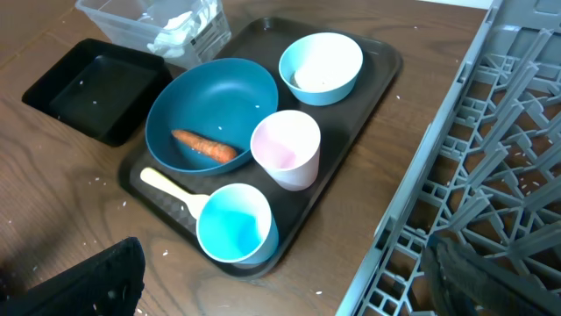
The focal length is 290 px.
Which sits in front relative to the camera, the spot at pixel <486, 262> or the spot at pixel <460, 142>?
The spot at pixel <486, 262>
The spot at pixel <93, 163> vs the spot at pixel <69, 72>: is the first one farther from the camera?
No
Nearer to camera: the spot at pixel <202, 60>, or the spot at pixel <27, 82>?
The spot at pixel <202, 60>
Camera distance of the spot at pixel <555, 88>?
Approximately 34.4 cm
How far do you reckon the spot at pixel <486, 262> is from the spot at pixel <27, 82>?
Approximately 87.7 cm
